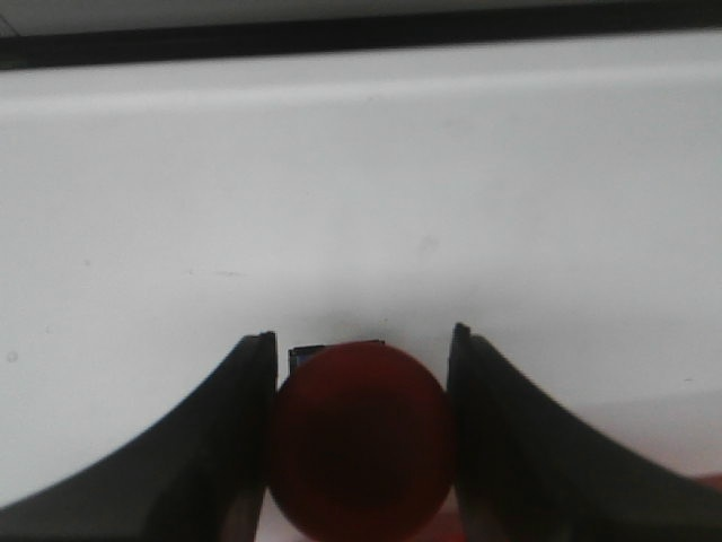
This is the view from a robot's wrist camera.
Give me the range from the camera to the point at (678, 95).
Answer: Approximately 0.246 metres.
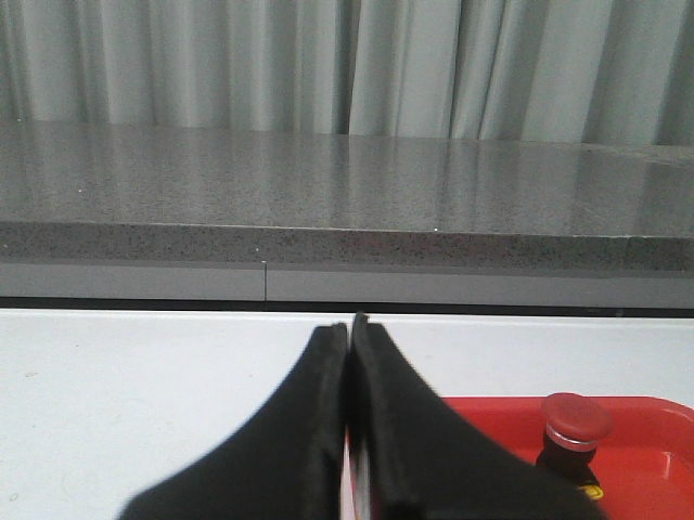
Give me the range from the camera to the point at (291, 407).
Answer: Approximately 0.080 metres.
